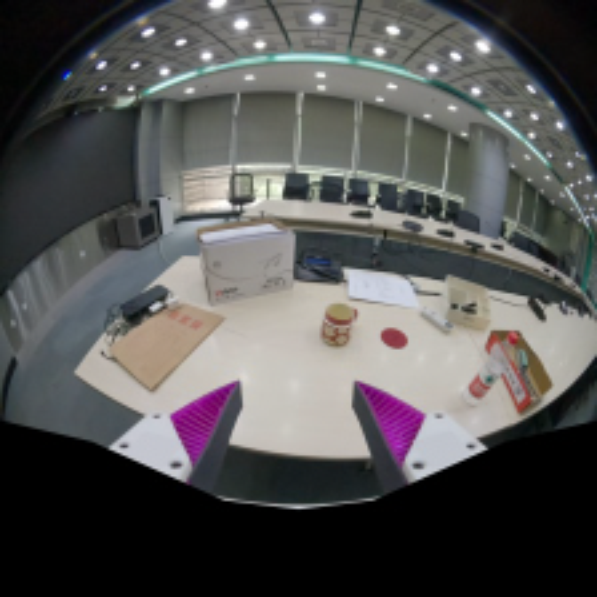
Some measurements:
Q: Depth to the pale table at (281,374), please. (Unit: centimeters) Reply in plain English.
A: Maybe 55 cm.
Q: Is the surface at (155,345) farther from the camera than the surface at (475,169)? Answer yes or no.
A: No.
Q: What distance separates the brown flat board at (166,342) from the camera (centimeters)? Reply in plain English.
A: Around 59 cm.
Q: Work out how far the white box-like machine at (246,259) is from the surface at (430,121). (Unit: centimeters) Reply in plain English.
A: They're about 617 cm apart.
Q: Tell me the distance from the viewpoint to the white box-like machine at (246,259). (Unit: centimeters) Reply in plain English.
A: 73 cm or so.
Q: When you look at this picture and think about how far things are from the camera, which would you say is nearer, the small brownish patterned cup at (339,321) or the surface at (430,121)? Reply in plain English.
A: The small brownish patterned cup at (339,321), by the look of it.
